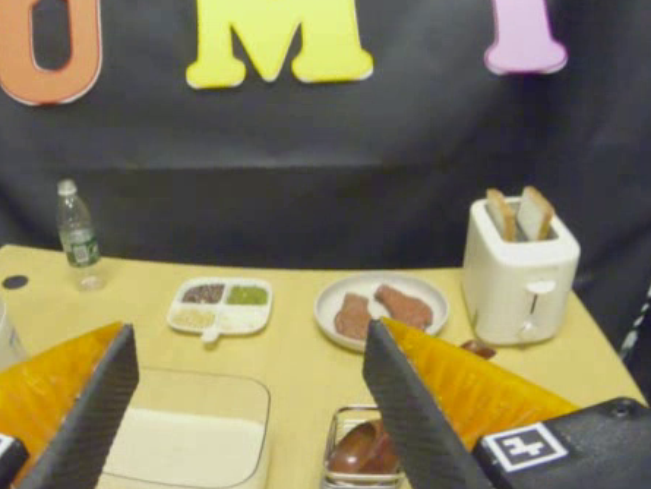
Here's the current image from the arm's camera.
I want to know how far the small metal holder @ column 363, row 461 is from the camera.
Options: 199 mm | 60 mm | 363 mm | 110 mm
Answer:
363 mm
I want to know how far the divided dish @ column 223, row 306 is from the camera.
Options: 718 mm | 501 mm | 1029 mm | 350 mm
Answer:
718 mm
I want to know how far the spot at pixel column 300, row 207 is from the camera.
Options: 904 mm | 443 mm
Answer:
904 mm
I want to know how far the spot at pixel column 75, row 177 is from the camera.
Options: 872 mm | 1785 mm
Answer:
872 mm
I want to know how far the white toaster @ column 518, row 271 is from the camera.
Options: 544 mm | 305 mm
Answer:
544 mm
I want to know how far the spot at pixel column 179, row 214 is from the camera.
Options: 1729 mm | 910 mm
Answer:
910 mm
